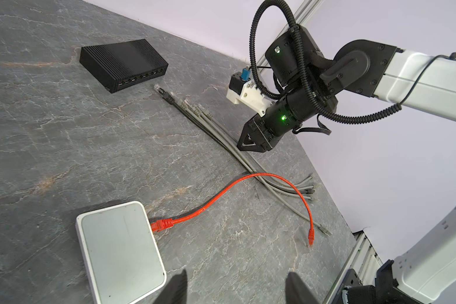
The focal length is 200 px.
Hand placement for shoving the white rectangular plastic switch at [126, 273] toward the gripper: left or right side of it, from the camera's view?
left
If the gripper must move toward the white rectangular plastic switch, should it shift left or right in this view?
left
